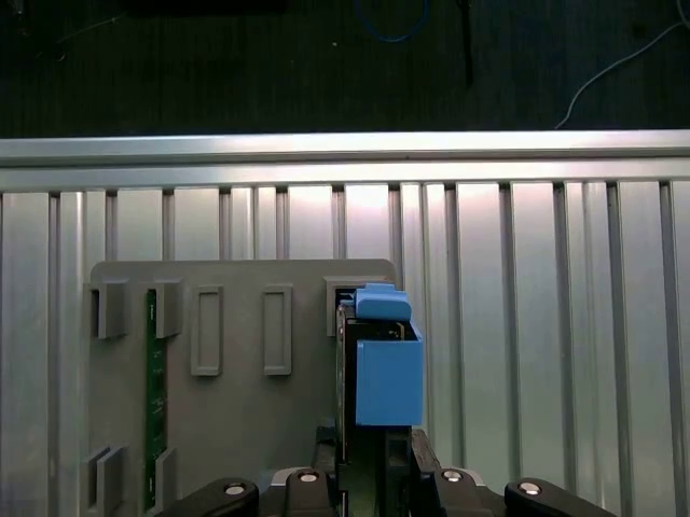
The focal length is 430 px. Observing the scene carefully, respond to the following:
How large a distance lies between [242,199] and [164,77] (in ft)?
3.330

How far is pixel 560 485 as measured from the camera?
0.977ft

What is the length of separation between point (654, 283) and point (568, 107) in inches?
41.14

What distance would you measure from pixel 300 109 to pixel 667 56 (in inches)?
40.96

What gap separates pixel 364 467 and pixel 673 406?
28.9cm

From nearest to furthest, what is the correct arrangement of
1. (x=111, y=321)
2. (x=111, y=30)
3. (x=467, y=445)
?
(x=111, y=321) → (x=467, y=445) → (x=111, y=30)

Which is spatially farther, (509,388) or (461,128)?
(461,128)

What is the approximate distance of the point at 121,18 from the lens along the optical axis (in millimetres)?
1116

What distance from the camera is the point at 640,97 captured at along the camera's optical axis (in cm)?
117.6

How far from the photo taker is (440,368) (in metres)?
0.298

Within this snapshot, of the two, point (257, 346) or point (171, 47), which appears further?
point (171, 47)

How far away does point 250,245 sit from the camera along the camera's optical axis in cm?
29.6

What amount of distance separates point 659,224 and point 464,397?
0.191 metres

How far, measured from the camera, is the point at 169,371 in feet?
0.930

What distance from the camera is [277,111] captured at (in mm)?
1121

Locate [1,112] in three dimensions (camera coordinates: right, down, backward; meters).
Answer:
(-0.896, -0.394, -1.099)

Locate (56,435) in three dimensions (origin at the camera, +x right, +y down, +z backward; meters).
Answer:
(-0.197, 0.117, -0.287)

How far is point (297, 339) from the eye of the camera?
28.6 centimetres

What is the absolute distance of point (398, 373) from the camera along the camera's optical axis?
5.04 inches

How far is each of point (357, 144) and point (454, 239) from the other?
0.316 ft

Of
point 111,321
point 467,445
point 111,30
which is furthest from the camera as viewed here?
point 111,30

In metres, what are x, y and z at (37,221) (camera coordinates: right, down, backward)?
(-0.214, -0.029, -0.292)
